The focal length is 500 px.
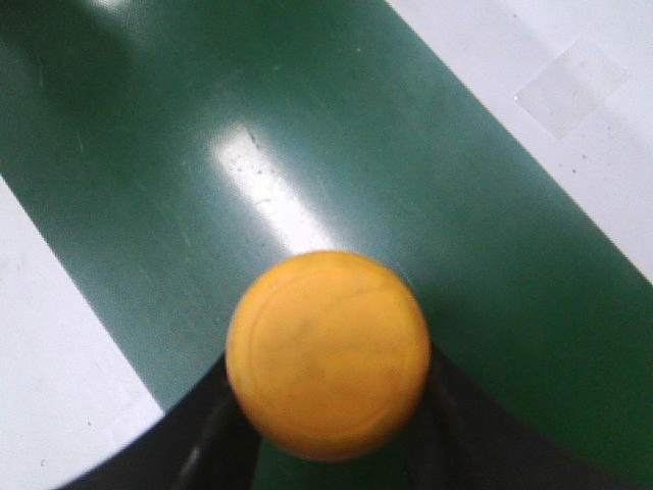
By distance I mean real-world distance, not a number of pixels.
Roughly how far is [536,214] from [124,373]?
19.4 centimetres

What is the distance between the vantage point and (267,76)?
0.184 metres

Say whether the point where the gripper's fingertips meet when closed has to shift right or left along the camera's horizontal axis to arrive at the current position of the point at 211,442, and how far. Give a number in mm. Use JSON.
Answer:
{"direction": "left", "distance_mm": 19}

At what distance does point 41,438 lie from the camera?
0.782ft

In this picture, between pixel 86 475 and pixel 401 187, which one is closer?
pixel 86 475

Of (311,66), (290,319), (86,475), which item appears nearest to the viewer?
(86,475)

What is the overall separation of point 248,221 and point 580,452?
0.128m

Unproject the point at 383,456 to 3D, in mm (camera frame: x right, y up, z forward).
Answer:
(11, -40, 91)

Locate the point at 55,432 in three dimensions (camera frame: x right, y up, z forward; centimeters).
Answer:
(-12.6, -9.4, 23.8)

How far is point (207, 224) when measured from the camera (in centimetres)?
17.6

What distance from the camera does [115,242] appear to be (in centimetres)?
17.8

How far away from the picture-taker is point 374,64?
181 millimetres

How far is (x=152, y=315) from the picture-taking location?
0.172 meters

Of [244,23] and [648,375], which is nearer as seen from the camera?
[648,375]

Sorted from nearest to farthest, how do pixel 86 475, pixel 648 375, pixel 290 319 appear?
pixel 86 475, pixel 290 319, pixel 648 375

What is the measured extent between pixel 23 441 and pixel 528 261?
238 millimetres

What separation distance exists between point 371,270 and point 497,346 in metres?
0.086

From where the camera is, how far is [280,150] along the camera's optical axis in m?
0.178

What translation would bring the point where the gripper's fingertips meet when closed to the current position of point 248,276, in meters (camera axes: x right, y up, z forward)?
(-0.029, 0.017, 0.055)

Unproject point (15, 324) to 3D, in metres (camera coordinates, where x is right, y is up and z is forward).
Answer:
(-0.151, -0.045, 0.249)

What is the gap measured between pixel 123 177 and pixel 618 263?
17.0 cm

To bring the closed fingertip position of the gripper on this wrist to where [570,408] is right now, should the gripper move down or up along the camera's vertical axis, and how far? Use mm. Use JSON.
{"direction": "down", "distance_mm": 22}

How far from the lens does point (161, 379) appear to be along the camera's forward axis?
0.549 feet

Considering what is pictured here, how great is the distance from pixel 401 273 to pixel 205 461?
0.109m

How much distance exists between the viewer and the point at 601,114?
0.242 m

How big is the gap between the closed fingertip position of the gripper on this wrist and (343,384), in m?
0.032
